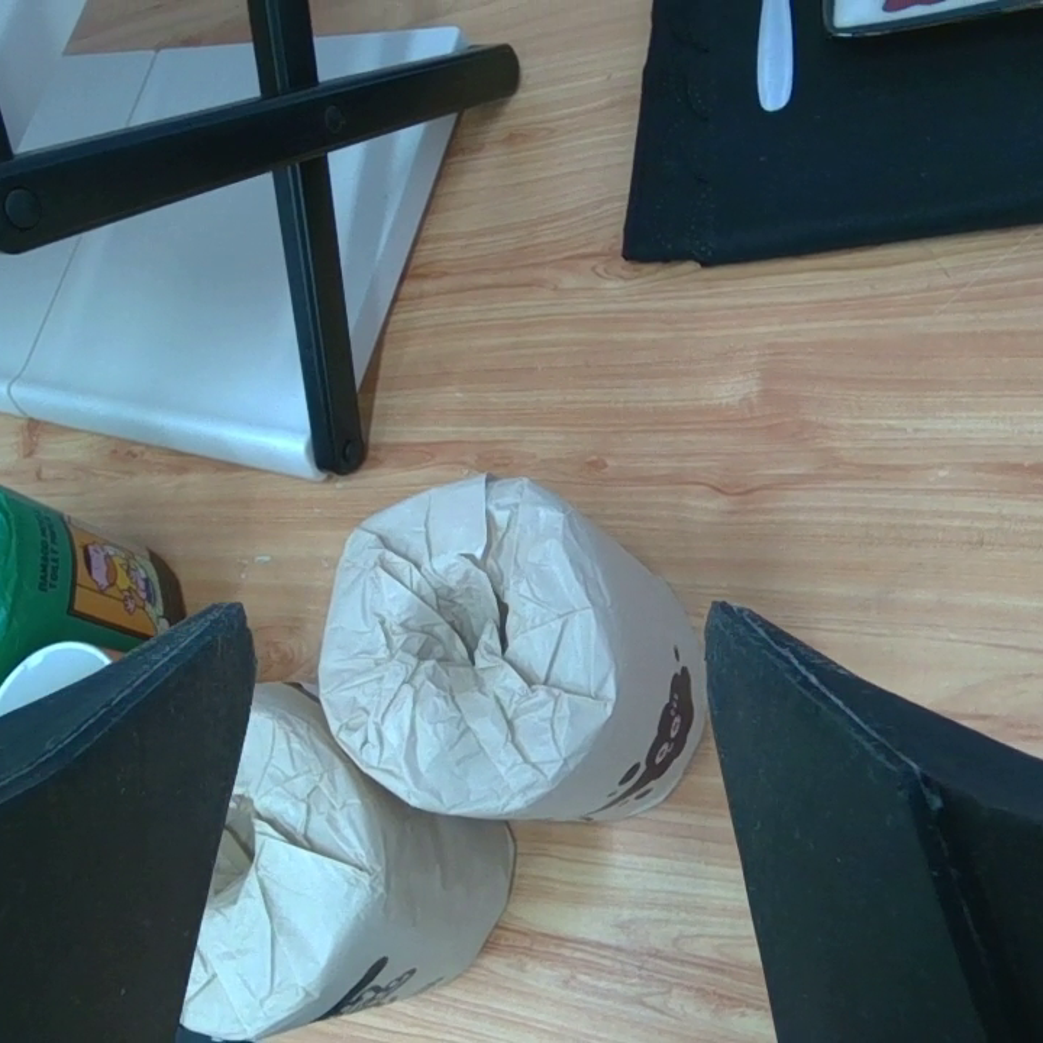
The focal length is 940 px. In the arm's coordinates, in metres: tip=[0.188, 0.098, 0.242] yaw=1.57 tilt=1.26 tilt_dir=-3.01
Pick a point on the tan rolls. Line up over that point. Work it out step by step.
Tan rolls: pixel (500, 652)
Going straight down, the gripper lands at: (726, 760)
Error right in the picture: about -0.045 m
Error up in the picture: about 0.023 m
Picture right, in the arm's axes = (cos(yaw), sin(yaw)) = (cos(1.57), sin(1.57)) = (0.001, 1.000)
Picture up, in the arm's axes = (-sin(yaw), cos(yaw)) = (-1.000, 0.001)
Move = error right * picture right + error up * picture up = -0.045 * (0.001, 1.000) + 0.023 * (-1.000, 0.001) = (-0.023, -0.045) m
Goal = tip + move = (0.188, 0.098) + (-0.023, -0.045) = (0.165, 0.053) m
Length of the move = sqrt((-0.023)^2 + (-0.045)^2) = 0.051 m
Lined up before moving (within 0.02 m)? 0.051 >= 0.02, so no
